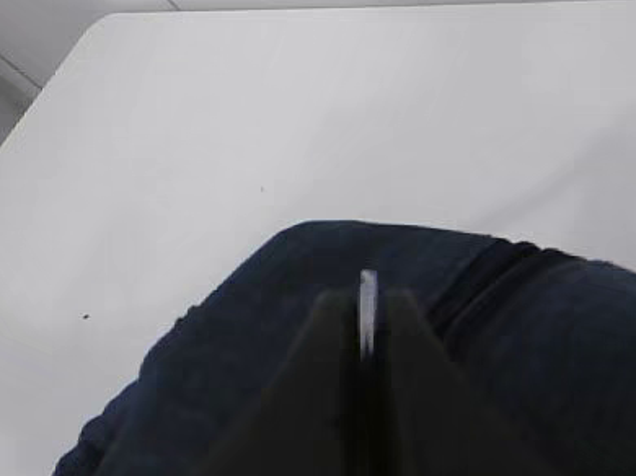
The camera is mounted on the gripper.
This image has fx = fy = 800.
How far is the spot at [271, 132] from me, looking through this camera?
I'd say 21.0 in.
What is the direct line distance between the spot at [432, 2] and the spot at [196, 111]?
Estimated: 8.1 in.
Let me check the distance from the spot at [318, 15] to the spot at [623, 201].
~11.7 in
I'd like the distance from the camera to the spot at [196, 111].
That's 23.5 in.
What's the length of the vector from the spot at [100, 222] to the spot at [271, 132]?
Somewhere around 5.7 in.
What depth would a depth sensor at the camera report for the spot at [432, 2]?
That's 18.8 in.
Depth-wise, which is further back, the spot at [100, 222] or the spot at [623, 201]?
The spot at [100, 222], it's more distant.
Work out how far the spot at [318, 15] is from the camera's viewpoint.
22.6 in from the camera.
